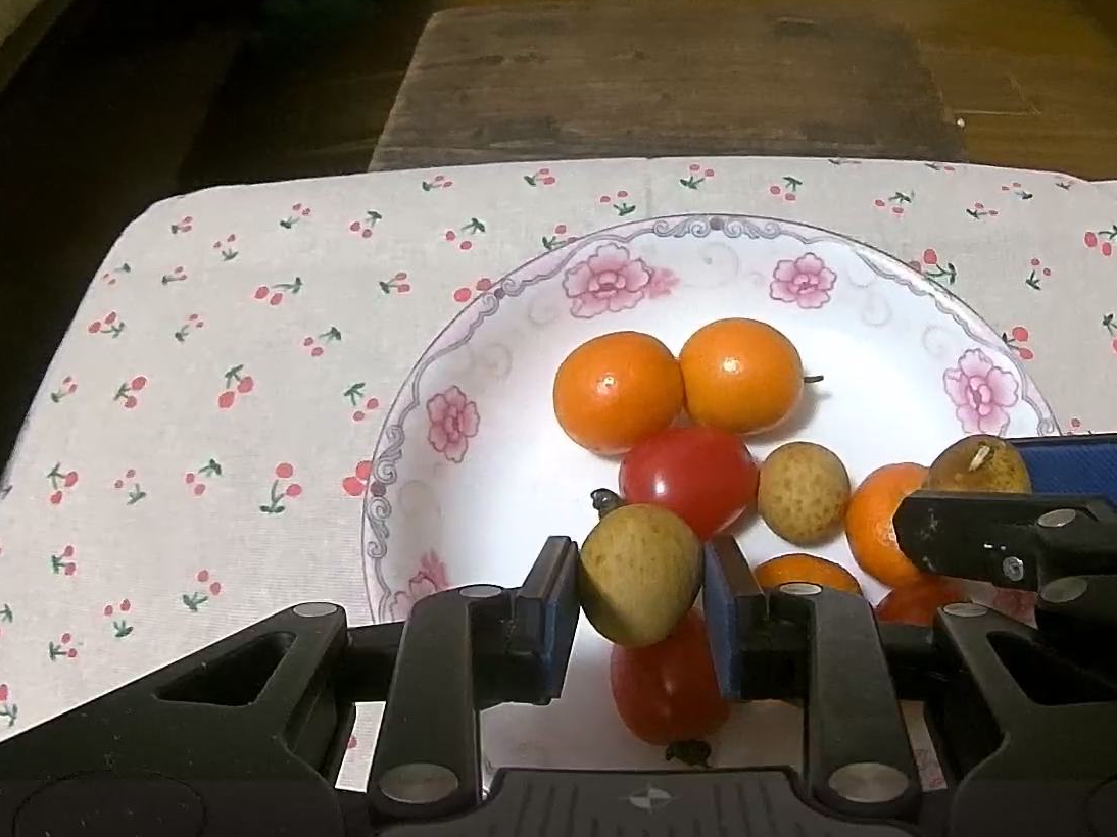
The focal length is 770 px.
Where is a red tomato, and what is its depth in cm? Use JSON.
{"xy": [689, 481], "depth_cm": 18.8}
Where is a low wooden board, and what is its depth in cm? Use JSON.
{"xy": [672, 72], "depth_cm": 35.3}
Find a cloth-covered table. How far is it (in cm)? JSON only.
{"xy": [192, 358], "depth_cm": 24.4}
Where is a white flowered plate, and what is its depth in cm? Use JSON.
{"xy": [447, 348], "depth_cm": 20.7}
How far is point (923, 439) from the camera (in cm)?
21.7
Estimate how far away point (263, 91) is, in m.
0.70
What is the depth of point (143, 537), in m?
0.20
